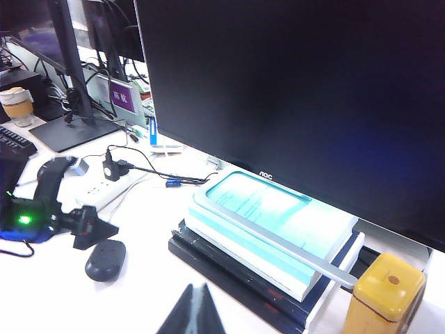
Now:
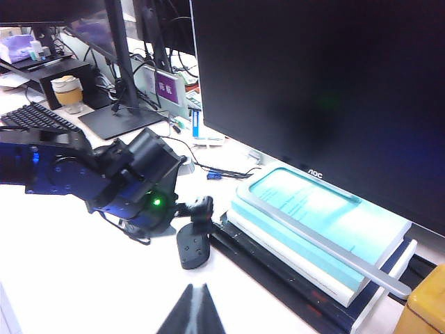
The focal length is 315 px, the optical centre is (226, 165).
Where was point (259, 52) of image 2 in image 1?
[205, 60]
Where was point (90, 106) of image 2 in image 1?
[41, 118]
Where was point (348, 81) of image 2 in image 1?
[287, 87]
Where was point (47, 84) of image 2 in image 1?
out of view
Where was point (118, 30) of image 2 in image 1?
[67, 40]
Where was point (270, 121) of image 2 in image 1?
[221, 127]
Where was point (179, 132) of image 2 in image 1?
[136, 141]
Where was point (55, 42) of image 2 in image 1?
[2, 53]
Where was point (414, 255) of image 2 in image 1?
[363, 246]
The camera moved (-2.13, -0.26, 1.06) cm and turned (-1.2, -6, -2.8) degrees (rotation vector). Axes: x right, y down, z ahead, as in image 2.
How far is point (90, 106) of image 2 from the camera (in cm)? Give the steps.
Same point in image 1: (41, 118)
Lens distortion: small
Corrected for the turn = (41, 118) rotated by (1.2, 6, 2.8) degrees = (85, 106)
Shift in x = 85 - 90 = -5 px, too small to triangulate
Estimated depth ≈ 123.2 cm
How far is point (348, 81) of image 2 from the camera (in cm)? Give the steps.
Same point in image 1: (287, 87)
Lens distortion: small
Corrected for the turn = (287, 87) rotated by (1.2, 6, 2.8) degrees = (327, 82)
Shift in x = 327 - 348 = -21 px
Pixels from centre = 327 - 226 = 101 px
Depth = (focal length × move right - pixels from centre × move ahead) / shift = (315 × (-2.13) - 101 × 1.06) / (-21) = (-670.95 - 107.06) / (-21) = -778.01 / (-21) = 37.0 cm
